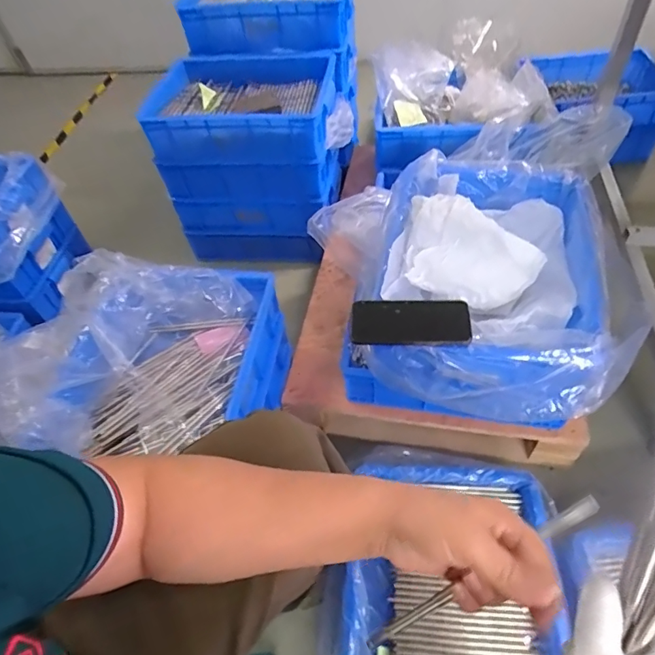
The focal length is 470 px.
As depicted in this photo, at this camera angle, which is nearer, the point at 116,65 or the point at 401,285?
the point at 401,285

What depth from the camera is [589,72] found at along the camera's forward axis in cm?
146.9

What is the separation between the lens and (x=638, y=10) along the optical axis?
44.17 inches

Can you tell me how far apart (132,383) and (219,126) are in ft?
1.922

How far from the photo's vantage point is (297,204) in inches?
45.12

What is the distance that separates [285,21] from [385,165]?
15.04 inches

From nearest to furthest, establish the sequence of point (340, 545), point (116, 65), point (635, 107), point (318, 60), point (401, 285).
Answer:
point (340, 545) < point (401, 285) < point (318, 60) < point (635, 107) < point (116, 65)

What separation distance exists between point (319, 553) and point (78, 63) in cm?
268.3

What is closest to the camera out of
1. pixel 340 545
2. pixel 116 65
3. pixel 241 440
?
pixel 340 545

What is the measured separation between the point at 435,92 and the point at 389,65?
0.165 meters

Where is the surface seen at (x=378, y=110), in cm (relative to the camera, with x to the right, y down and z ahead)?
(12.3, -52.3, 113.9)

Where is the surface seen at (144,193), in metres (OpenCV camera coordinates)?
(-0.524, -0.381, 1.355)

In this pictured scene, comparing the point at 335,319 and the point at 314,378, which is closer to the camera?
the point at 314,378

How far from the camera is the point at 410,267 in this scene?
0.713 m

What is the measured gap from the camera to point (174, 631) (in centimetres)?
37.5

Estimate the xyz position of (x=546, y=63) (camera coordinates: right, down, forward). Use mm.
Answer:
(680, -820, 1464)

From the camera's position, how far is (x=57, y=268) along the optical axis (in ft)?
4.314

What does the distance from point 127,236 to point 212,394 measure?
2.860ft

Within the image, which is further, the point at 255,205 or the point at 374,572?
the point at 255,205

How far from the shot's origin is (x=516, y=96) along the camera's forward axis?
1.033m

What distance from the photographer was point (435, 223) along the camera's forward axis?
0.712 meters

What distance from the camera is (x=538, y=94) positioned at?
1.049 m

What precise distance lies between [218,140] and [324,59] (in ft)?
1.082
